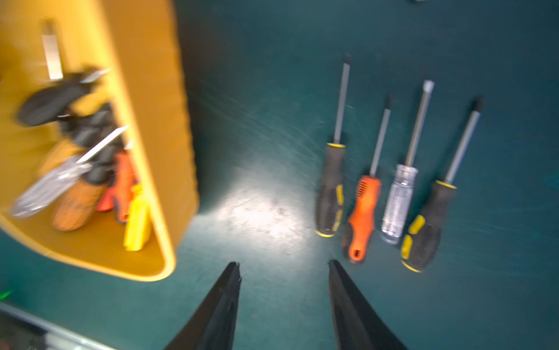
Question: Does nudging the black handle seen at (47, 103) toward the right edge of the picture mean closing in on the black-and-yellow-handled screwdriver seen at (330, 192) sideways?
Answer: yes

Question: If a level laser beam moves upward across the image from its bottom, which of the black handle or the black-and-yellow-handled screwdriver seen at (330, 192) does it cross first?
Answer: the black-and-yellow-handled screwdriver

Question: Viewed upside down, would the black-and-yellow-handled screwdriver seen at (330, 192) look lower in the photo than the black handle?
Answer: no

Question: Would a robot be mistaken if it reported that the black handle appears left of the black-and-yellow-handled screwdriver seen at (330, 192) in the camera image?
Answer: no

